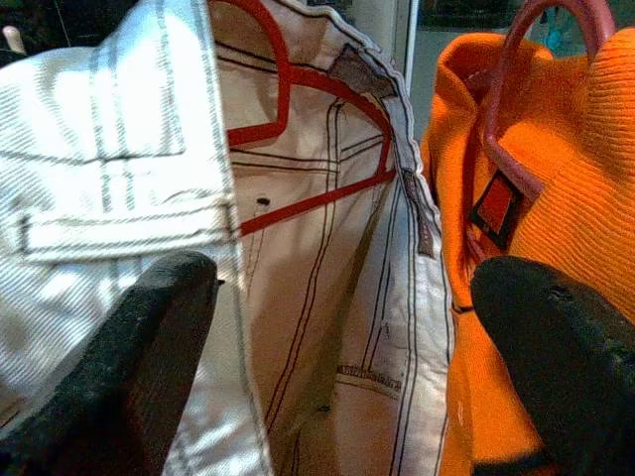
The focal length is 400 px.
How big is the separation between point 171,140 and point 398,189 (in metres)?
0.181

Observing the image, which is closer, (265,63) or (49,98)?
(49,98)

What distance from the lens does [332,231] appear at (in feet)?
0.792

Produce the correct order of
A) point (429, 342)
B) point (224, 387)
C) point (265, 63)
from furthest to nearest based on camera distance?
point (429, 342) → point (265, 63) → point (224, 387)

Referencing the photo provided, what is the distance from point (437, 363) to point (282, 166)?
0.164 meters

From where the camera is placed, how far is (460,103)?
7.43 inches

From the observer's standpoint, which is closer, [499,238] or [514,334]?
[514,334]

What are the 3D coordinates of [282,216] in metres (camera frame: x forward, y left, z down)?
(0.205, 0.015, -0.007)

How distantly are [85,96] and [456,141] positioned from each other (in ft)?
0.506

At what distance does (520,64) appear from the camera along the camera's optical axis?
16.4 centimetres

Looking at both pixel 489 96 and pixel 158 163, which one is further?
pixel 489 96

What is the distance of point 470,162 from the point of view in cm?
18.7

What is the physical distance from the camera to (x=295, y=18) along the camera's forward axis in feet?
0.550

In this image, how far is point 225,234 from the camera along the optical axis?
117 millimetres

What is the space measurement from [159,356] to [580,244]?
101mm

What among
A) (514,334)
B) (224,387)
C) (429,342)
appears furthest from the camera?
(429,342)

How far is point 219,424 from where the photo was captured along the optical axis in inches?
4.95

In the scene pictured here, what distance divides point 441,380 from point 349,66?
199 mm

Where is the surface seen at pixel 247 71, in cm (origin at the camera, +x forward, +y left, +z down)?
(16.7, 2.7, -6.7)

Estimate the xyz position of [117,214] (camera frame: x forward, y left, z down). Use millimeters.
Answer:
(112, 55, -5)

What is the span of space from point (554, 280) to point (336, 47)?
0.155 meters

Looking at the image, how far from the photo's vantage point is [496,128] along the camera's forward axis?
0.555 ft

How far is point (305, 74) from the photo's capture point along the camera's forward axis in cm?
19.1
